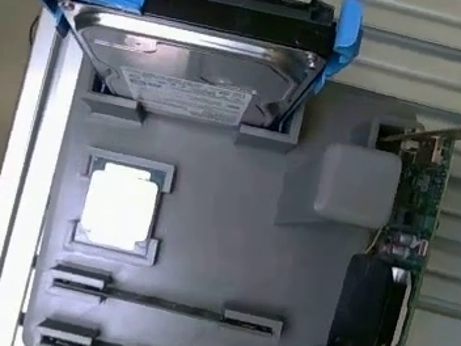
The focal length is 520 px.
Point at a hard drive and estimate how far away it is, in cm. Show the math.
Pixel: (182, 45)
Edges: (54, 11), (331, 74)
Size in pixels = sqrt((331 - 54)^2 + (74 - 11)^2) = 284 px
True size: about 11.0 cm
Depth = focal length * true size / size in pixels = 520 * 11.0 / 284 = 20.1 cm
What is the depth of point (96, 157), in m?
0.321
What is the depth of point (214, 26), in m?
0.180
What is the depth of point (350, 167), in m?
0.189
